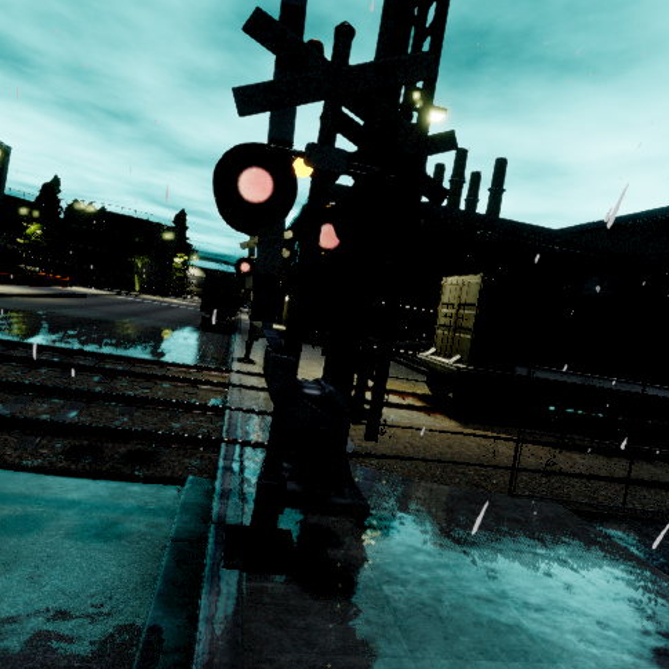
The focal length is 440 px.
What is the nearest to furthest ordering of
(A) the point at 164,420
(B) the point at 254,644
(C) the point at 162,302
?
(B) the point at 254,644
(A) the point at 164,420
(C) the point at 162,302

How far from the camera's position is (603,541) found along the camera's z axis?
6.25 m

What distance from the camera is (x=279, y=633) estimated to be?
11.2 feet

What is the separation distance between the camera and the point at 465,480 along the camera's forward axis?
753cm

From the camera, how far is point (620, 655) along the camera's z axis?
157 inches

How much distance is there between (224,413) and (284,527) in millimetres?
4593

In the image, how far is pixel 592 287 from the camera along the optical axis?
2462 cm

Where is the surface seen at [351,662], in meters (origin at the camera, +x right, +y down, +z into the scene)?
(0.10, 2.31, 3.29)

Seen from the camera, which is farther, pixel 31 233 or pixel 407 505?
pixel 31 233

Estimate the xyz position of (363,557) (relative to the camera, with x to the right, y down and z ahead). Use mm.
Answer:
(275, 2259, 4674)

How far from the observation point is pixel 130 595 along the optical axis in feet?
12.6

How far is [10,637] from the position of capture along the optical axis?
10.4 ft

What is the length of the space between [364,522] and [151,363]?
377 inches

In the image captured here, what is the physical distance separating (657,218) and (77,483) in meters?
48.0

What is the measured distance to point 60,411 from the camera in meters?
7.76

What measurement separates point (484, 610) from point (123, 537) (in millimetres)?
3601

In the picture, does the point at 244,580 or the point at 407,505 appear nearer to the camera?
the point at 244,580

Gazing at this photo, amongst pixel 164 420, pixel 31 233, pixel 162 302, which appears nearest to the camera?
pixel 164 420

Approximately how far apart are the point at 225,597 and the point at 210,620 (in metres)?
0.27

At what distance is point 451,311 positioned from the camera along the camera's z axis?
14300 mm

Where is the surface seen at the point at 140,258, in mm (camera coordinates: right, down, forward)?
(-32047, -12541, 69900)

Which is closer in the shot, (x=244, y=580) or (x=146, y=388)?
(x=244, y=580)

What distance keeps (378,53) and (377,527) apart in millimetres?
5964
